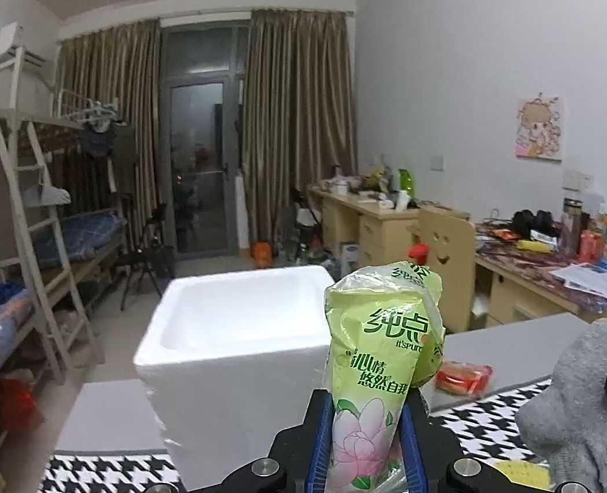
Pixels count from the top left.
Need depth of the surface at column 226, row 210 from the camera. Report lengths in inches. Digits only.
150.2

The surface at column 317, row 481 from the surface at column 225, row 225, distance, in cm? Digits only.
388.4

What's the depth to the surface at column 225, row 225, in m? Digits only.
3.851

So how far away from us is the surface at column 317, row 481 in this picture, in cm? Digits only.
7.4

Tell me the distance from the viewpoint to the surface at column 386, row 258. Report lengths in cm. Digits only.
183.9

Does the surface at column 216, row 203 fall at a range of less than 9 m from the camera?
yes

